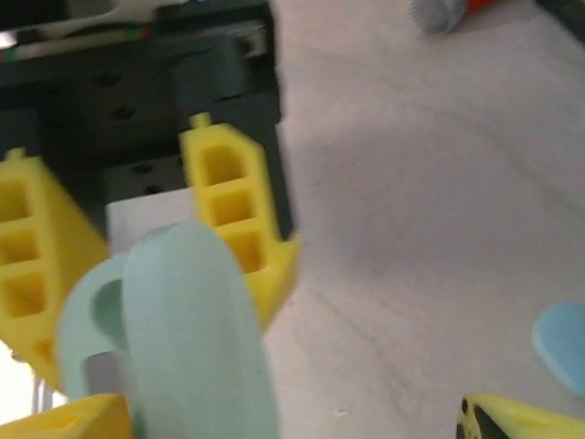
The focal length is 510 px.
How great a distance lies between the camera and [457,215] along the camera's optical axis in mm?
394

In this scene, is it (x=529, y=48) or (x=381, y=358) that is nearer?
(x=381, y=358)

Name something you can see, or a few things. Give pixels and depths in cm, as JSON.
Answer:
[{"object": "blue case", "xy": [584, 352], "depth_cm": 29.4}]

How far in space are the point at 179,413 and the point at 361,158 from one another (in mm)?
388

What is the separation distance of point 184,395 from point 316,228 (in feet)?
1.127

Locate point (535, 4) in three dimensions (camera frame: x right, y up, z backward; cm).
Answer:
(23.6, 20.9, -49.8)

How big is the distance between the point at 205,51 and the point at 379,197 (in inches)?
11.89

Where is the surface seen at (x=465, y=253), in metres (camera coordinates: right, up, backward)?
(0.127, -0.025, -0.375)

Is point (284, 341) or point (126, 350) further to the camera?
point (284, 341)

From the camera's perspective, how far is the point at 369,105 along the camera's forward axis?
19.08 inches

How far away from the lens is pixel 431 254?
1.254ft

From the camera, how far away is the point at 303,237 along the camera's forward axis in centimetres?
42.1

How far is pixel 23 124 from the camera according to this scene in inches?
5.22

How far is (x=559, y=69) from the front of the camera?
447mm

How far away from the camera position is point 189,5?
0.480ft

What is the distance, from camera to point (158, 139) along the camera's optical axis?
167 mm

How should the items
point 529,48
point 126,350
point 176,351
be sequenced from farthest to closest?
1. point 529,48
2. point 126,350
3. point 176,351

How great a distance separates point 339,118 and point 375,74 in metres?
0.063
